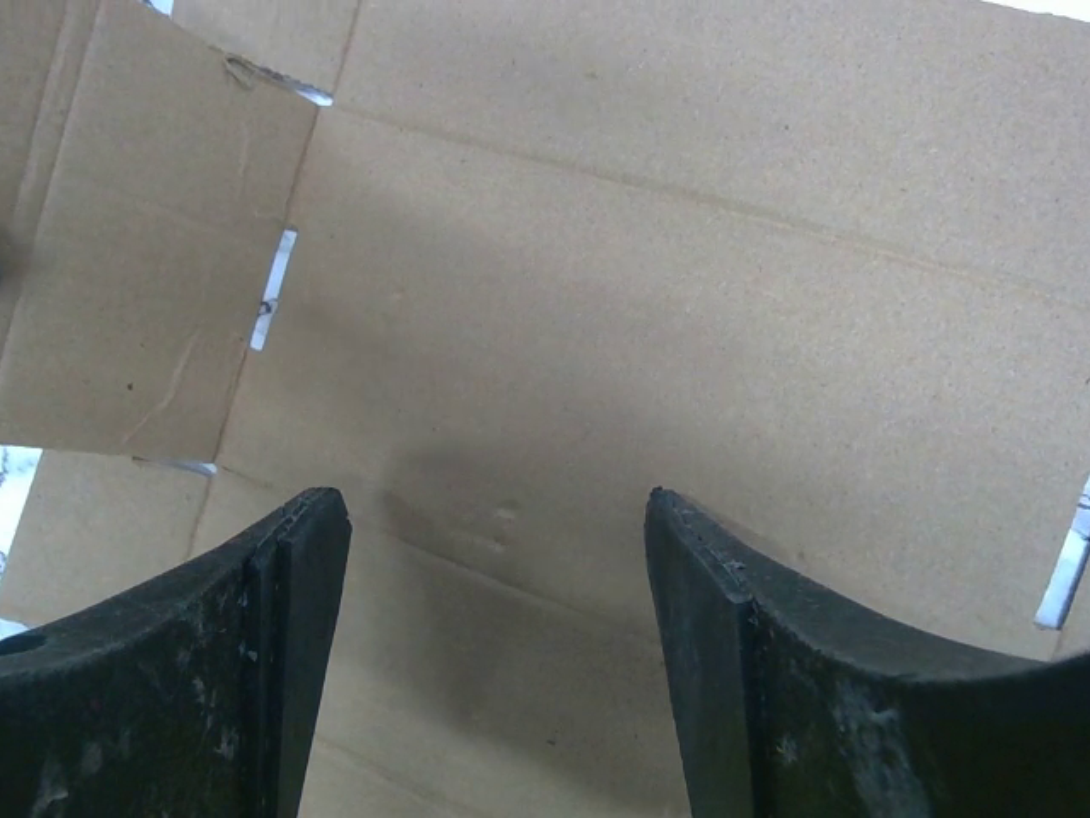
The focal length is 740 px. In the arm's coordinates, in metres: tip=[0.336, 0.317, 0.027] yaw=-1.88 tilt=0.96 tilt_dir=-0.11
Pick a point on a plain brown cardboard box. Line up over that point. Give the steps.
Plain brown cardboard box: pixel (741, 254)
Where the gripper would land: (508, 503)
Offset right in the picture ≈ 0.049 m
Offset up in the picture ≈ 0.050 m
Picture right, in the arm's axes = (cos(yaw), sin(yaw)) = (cos(-1.88), sin(-1.88)) = (-0.304, -0.953)
Picture up, in the arm's axes = (-sin(yaw), cos(yaw)) = (0.953, -0.304)
Move = offset right · picture right + offset up · picture up = 0.049 · (-0.304, -0.953) + 0.050 · (0.953, -0.304) = (0.033, -0.062) m
Target = tip + move = (0.336, 0.317) + (0.033, -0.062) = (0.369, 0.255) m
Length of the move = √(0.033² + (-0.062)²) = 0.070 m
Lined up already (within 0.02 m)? 0.070 ≥ 0.02, so no
